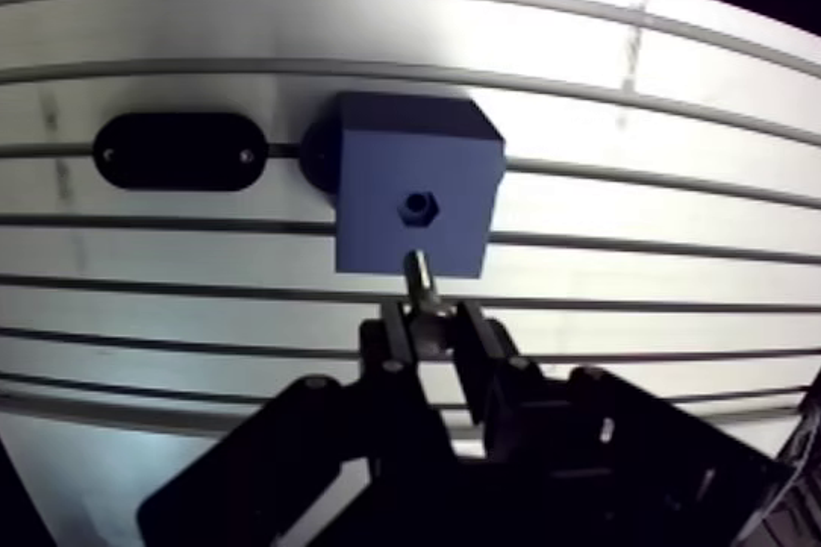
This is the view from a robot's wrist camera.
Q: Answer right or left: where is the blue block at pixel <415, 182> relative to the black oval holder at pixel <176, 149> in the photo?
A: right
Q: In the robot's view, is the black oval holder at pixel <176, 149> wider than 0.07 m?
A: Nope.
